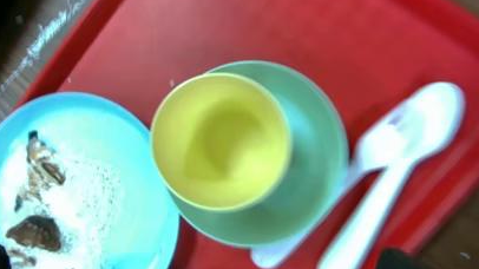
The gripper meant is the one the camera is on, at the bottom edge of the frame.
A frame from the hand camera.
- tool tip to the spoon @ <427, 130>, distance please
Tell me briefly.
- Estimated at 0.226m.
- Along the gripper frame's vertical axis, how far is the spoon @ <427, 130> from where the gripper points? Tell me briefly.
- It's 0.038m down.
